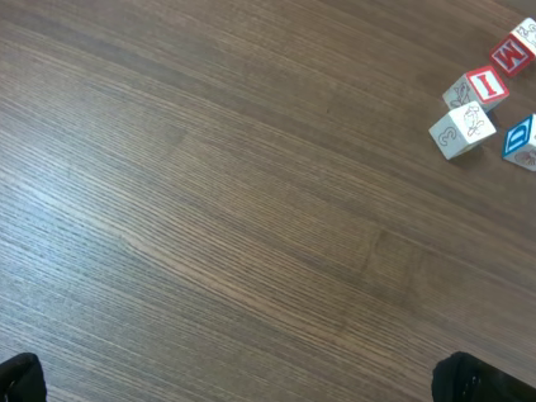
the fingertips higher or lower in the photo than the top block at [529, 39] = lower
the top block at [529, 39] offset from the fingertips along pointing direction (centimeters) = 32
